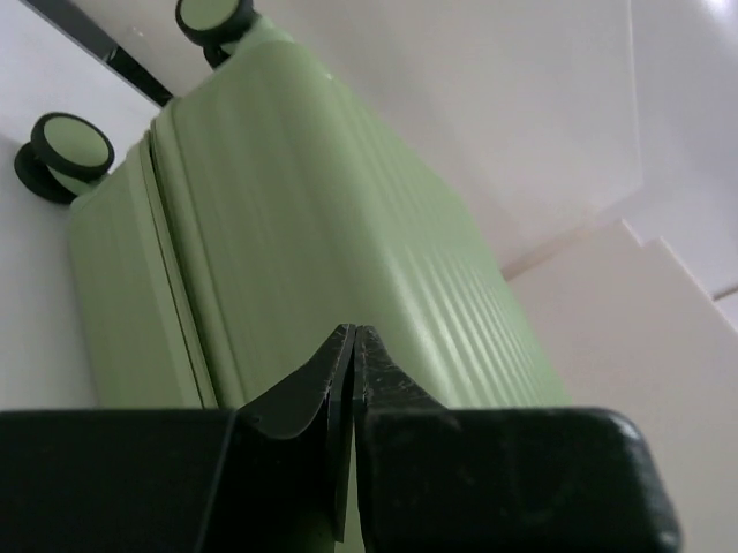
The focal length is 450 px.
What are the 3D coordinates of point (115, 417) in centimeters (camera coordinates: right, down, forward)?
(-1.9, 1.0, 3.4)

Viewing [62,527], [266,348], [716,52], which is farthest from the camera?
[716,52]

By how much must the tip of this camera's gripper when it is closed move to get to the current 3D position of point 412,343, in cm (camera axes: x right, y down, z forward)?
(2.6, 1.5, 8.3)

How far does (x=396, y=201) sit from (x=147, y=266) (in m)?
0.170

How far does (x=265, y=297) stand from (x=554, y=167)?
70.5 cm

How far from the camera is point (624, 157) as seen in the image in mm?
830

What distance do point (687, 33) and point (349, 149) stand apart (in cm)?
70.9

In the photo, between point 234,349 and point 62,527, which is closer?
point 62,527

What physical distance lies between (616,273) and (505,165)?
1.133 ft

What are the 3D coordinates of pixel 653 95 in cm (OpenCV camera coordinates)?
(47.6, -31.8, 75.5)

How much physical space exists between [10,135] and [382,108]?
1.415 feet

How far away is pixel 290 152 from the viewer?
262 millimetres

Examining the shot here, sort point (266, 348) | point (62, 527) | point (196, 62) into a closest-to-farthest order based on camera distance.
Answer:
point (62, 527) → point (266, 348) → point (196, 62)

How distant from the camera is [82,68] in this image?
17.79 inches

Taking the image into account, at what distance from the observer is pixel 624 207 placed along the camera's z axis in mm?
967

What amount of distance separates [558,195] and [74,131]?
0.787 meters

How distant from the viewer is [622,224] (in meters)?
0.935

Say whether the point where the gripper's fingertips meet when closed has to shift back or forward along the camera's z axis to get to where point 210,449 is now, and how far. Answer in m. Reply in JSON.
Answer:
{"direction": "back", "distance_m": 0.117}

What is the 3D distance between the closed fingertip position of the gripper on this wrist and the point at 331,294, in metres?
0.092

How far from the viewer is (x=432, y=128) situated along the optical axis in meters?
0.678

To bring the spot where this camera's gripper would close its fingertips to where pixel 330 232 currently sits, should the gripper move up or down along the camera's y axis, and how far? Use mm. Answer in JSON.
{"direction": "up", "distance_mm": 44}

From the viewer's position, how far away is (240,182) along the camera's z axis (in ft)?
0.897

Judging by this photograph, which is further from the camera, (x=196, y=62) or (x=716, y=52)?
(x=716, y=52)

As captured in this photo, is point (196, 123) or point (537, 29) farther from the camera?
point (537, 29)

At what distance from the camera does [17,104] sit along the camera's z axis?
1.202 feet

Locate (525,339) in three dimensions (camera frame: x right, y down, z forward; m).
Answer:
(0.169, 0.062, 0.497)

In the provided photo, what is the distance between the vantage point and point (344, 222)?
0.812ft
